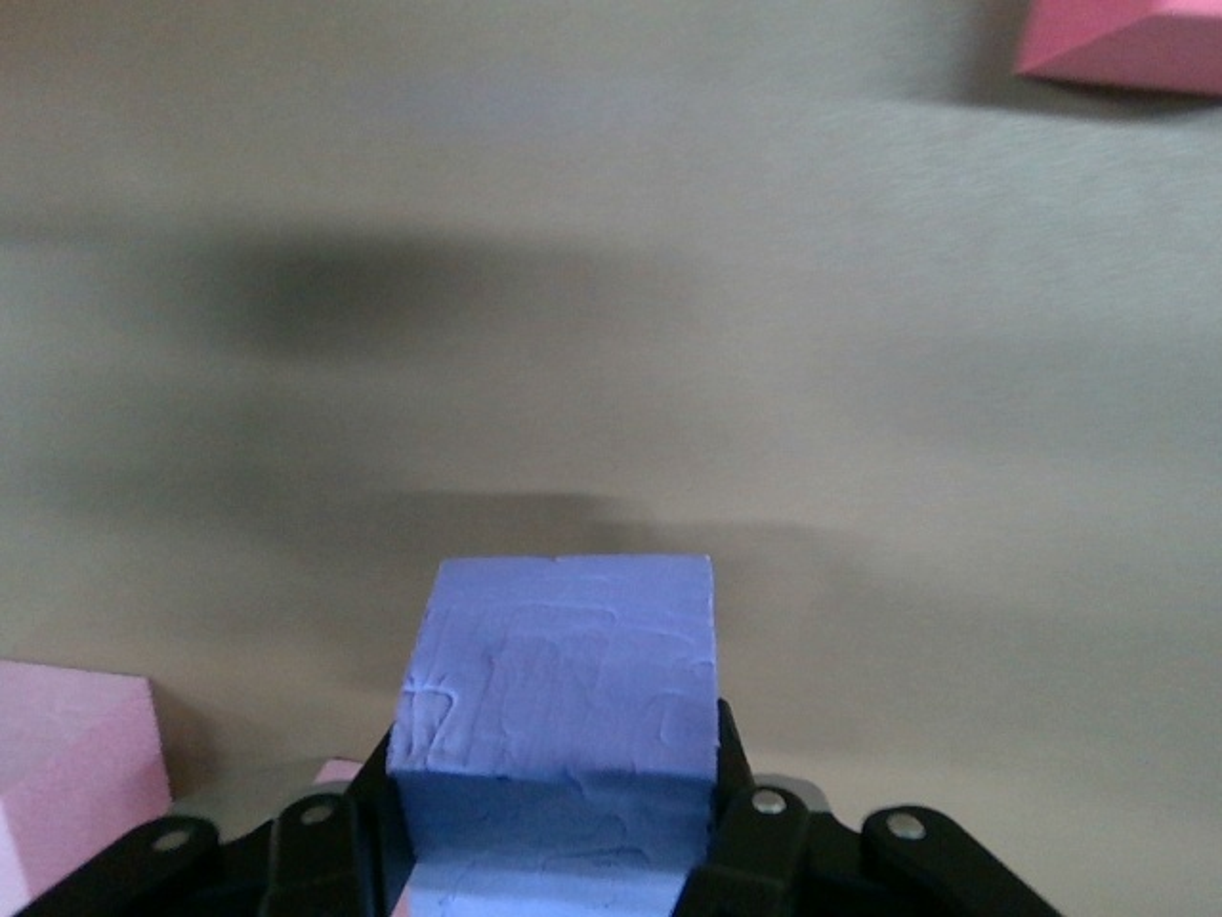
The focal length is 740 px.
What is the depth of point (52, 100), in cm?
20.4
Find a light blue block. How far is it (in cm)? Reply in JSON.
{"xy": [554, 763], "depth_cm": 12.8}
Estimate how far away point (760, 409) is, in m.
0.21
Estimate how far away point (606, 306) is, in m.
0.20
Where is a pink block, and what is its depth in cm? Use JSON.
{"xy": [83, 768], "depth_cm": 23.7}
